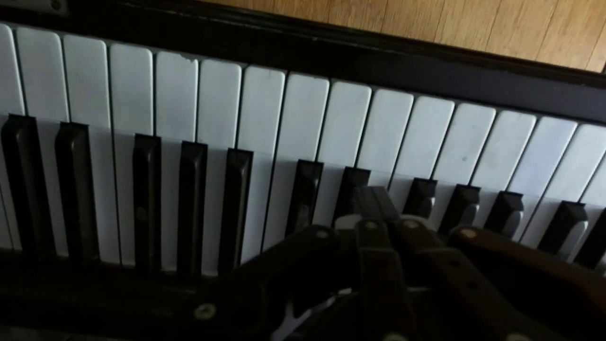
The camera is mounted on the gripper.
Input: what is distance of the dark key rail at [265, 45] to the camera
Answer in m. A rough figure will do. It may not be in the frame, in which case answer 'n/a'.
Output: 0.18
